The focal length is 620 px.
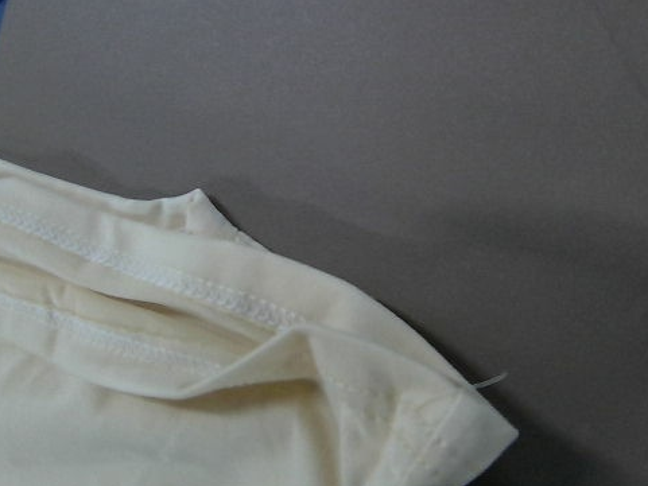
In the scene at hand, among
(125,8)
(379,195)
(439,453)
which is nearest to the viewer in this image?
(439,453)

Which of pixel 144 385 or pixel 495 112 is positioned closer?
pixel 495 112

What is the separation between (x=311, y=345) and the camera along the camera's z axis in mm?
180

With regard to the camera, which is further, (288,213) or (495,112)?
(288,213)

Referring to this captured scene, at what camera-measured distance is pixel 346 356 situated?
17.4 cm

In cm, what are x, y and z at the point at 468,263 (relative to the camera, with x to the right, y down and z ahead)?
(4.2, 0.6, 18.1)

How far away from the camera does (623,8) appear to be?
0.164 meters

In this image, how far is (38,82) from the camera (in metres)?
0.239

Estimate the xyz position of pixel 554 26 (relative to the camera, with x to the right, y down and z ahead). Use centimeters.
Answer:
(6.4, -6.0, 17.1)

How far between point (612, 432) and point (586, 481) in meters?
0.015

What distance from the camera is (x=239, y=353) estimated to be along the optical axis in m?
0.201

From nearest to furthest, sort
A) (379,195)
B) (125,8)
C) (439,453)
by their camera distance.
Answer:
(439,453)
(379,195)
(125,8)

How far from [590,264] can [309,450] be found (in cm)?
9.8

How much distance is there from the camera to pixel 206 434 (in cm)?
20.5

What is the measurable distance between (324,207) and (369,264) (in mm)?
23

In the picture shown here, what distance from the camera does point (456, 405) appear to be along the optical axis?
0.162 m

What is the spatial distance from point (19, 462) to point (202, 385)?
91 millimetres

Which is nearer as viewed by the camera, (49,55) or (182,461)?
(182,461)

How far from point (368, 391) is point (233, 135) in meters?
0.094

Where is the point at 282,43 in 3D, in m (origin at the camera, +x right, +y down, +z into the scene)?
(-0.014, -0.065, 0.201)

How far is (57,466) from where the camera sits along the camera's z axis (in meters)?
0.228

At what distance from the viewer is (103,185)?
0.228m

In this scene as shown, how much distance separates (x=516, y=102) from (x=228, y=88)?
94 millimetres
